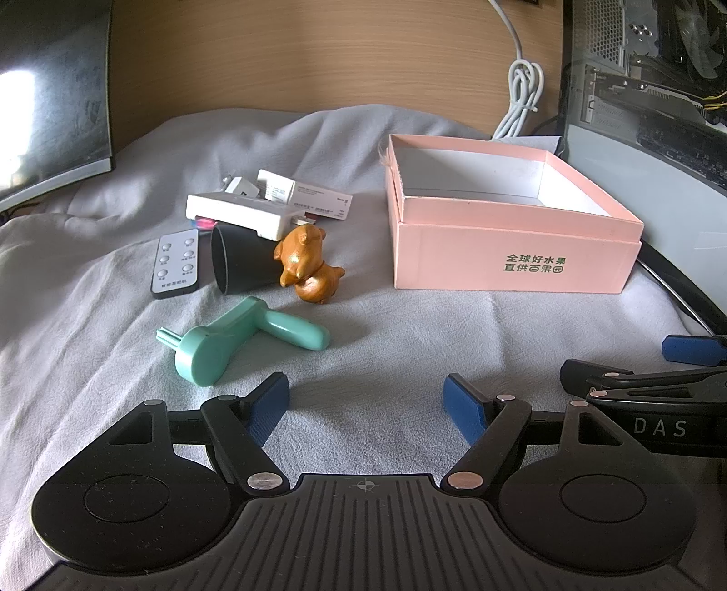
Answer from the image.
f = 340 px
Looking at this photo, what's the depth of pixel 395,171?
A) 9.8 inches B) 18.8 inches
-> A
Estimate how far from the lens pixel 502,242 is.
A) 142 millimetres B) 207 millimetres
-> B
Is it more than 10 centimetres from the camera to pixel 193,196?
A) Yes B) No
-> A
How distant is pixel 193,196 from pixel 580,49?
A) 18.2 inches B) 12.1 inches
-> A
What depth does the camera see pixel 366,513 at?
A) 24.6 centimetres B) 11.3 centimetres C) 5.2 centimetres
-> C
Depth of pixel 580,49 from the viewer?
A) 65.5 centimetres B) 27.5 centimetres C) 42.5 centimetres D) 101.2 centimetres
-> B
